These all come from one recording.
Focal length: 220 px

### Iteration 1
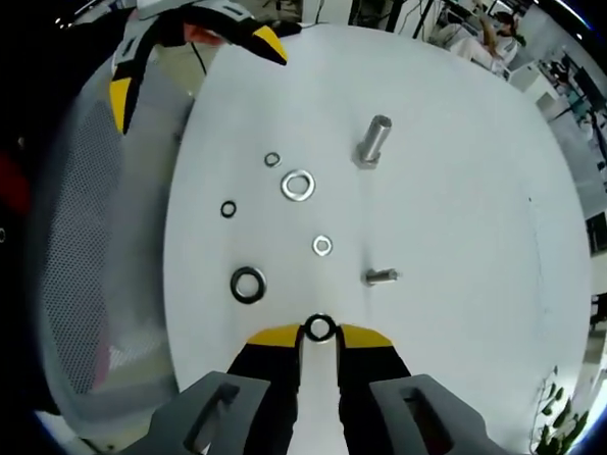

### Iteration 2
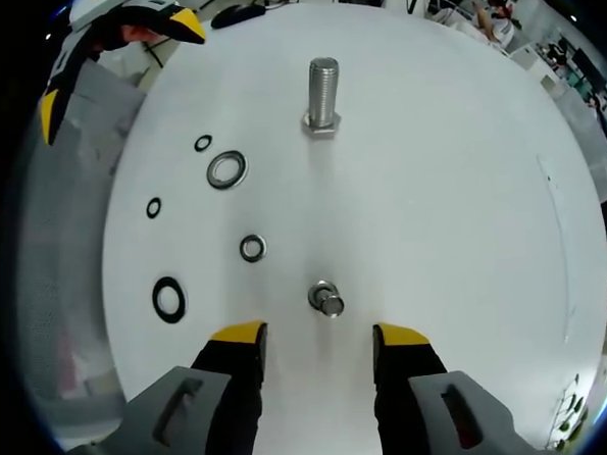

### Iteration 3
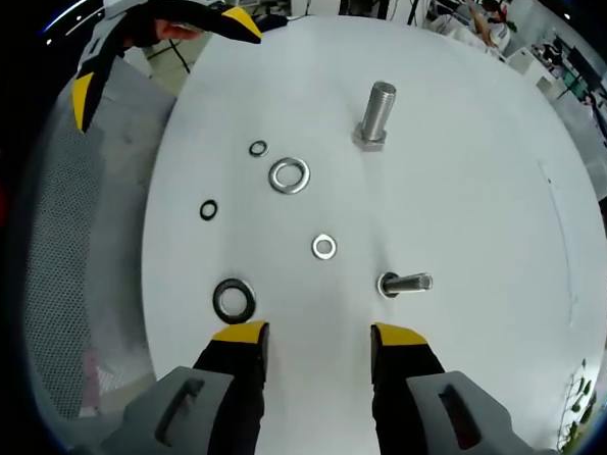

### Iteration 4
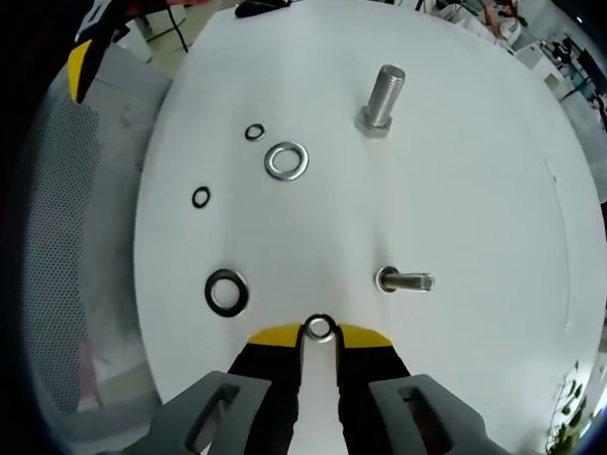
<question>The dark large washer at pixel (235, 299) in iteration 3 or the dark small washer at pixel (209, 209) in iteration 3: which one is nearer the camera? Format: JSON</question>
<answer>{"estimate": "dark large washer"}</answer>
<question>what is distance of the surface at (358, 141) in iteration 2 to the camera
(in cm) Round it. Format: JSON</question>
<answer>{"estimate_cm": 17}</answer>
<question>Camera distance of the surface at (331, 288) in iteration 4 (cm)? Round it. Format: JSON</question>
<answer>{"estimate_cm": 15}</answer>
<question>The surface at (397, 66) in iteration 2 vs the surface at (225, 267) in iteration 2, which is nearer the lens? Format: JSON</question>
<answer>{"estimate": "surface at (225, 267) in iteration 2"}</answer>
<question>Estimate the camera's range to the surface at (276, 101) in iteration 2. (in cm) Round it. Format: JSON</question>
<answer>{"estimate_cm": 18}</answer>
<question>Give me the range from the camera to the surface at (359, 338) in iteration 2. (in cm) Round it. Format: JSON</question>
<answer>{"estimate_cm": 13}</answer>
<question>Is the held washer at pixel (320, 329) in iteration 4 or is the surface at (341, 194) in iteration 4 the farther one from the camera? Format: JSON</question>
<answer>{"estimate": "surface at (341, 194) in iteration 4"}</answer>
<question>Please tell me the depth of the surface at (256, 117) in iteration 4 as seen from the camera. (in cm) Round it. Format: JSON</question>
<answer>{"estimate_cm": 18}</answer>
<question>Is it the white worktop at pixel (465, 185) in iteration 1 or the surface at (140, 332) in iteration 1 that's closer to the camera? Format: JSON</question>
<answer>{"estimate": "surface at (140, 332) in iteration 1"}</answer>
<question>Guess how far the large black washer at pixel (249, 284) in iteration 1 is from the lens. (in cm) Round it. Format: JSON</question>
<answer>{"estimate_cm": 20}</answer>
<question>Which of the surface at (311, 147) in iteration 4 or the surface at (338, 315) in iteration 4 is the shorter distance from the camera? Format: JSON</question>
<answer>{"estimate": "surface at (338, 315) in iteration 4"}</answer>
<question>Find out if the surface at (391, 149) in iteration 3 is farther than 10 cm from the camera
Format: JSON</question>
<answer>{"estimate": true}</answer>
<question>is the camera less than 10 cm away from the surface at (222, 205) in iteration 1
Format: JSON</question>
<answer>{"estimate": false}</answer>
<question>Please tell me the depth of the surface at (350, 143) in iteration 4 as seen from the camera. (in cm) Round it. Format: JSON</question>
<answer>{"estimate_cm": 17}</answer>
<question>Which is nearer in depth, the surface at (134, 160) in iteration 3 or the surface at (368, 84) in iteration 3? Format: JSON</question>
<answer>{"estimate": "surface at (134, 160) in iteration 3"}</answer>
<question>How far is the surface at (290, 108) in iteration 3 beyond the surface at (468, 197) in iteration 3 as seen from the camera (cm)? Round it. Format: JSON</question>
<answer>{"estimate_cm": 4}</answer>
